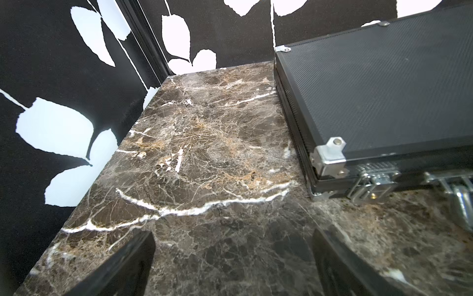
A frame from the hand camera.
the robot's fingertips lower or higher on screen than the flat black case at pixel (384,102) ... lower
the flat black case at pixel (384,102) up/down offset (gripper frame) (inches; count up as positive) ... +2.1
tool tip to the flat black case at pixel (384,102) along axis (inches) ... 3.1
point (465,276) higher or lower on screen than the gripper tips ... lower
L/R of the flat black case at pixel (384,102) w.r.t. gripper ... right
